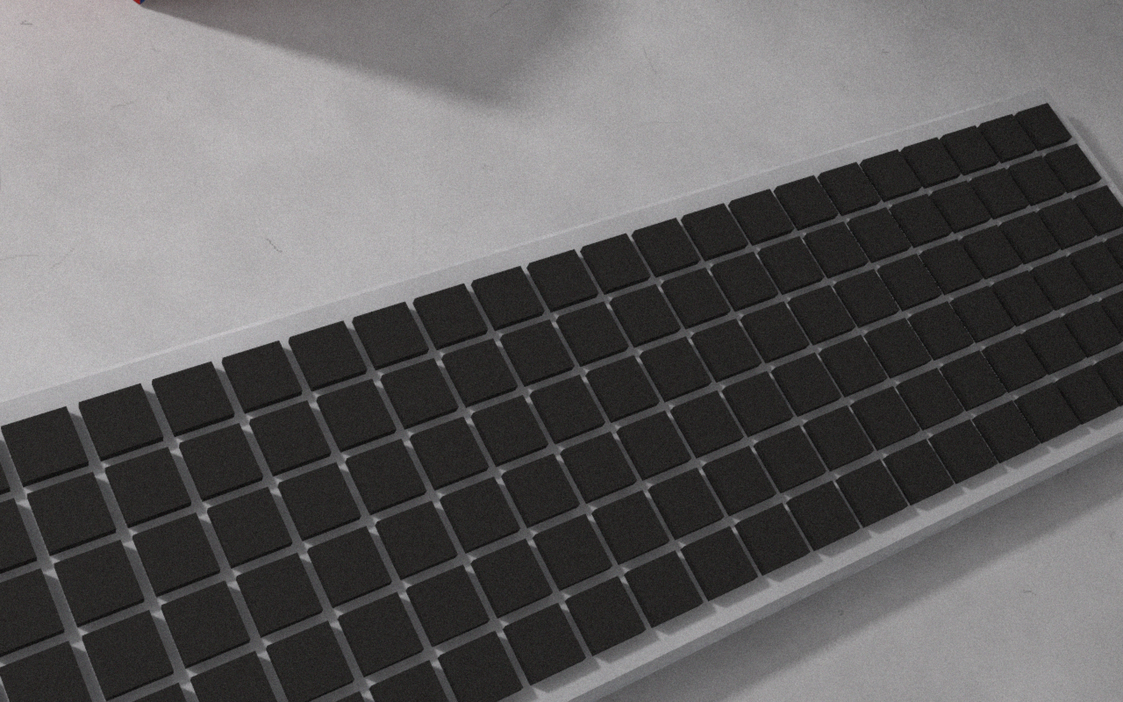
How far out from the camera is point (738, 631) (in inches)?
15.31

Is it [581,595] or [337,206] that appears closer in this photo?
[581,595]

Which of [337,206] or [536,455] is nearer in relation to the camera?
[536,455]

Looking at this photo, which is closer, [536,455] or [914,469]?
[536,455]

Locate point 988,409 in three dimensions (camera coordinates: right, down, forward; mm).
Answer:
(135, 18, 435)

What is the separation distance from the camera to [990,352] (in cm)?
44.3

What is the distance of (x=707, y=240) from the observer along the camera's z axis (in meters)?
0.43

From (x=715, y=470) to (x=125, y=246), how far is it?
17.9cm

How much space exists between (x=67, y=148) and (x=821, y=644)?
26.0cm

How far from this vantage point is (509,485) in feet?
1.22

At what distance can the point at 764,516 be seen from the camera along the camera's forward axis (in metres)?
0.39

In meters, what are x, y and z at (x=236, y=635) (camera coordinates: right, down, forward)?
(-0.078, 0.068, 0.330)

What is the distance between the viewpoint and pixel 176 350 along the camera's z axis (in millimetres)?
363

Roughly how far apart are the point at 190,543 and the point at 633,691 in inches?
4.88

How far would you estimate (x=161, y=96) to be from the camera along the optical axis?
1.363ft

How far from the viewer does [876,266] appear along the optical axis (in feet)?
1.48

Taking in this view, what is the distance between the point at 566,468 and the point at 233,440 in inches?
3.56

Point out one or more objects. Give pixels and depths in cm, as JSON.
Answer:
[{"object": "keyboard", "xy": [575, 435], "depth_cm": 38.5}]
